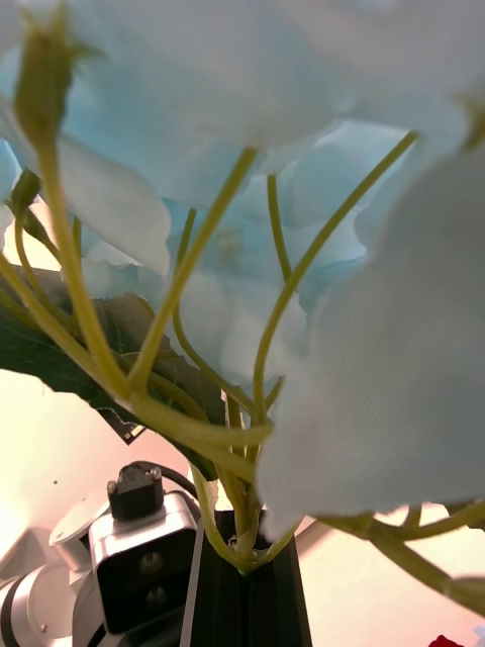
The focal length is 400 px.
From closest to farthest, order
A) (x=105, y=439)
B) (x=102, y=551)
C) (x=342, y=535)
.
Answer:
(x=102, y=551), (x=342, y=535), (x=105, y=439)

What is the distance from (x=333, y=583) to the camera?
46.6 centimetres

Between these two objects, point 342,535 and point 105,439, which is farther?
point 105,439

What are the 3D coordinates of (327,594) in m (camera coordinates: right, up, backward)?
(0.106, -0.317, -0.461)

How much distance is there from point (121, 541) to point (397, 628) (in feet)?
1.17

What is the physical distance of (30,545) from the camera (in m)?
2.67

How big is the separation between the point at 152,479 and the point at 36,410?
273.4cm

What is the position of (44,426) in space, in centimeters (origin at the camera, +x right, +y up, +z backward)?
(-124.7, -65.7, -255.9)

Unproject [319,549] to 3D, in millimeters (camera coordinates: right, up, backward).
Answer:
(110, -301, -528)

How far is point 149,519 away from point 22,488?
3.01 m

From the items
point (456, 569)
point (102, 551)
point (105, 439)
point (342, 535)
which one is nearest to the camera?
point (102, 551)

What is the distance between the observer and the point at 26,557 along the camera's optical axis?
8.776 feet

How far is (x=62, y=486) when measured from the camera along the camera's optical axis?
2616 millimetres

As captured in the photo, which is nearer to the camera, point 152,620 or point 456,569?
point 152,620

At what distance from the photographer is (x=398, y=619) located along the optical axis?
379 mm

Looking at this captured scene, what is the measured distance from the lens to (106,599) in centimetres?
15.3

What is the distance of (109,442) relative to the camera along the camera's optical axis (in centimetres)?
255.5

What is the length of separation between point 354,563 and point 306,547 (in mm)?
93

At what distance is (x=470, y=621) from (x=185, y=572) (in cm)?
31.7

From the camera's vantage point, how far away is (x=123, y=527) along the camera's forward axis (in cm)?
16.4

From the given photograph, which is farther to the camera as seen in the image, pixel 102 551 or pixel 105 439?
pixel 105 439

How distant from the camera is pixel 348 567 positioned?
1.543 feet
